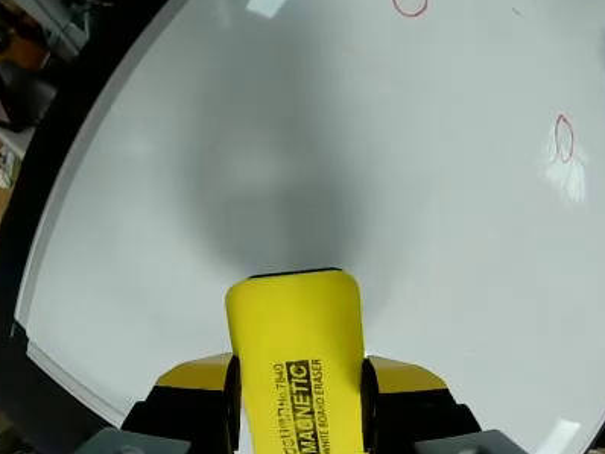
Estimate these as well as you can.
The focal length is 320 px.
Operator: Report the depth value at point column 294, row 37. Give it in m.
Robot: Roughly 0.181 m.
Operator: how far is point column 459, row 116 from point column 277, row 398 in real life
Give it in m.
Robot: The distance is about 0.193 m.
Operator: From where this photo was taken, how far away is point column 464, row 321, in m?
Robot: It's 0.184 m away.
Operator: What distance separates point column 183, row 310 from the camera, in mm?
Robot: Somewhere near 179 mm.
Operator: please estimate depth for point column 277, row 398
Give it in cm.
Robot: Depth: 9.7 cm.
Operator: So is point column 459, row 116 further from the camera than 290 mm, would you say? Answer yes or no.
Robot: no
